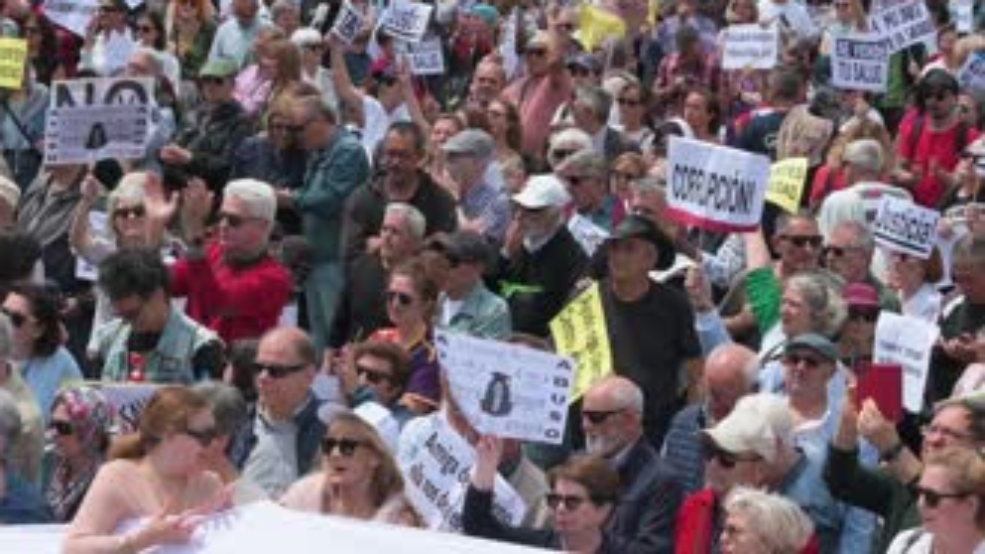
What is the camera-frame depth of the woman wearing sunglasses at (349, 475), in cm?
1444.8
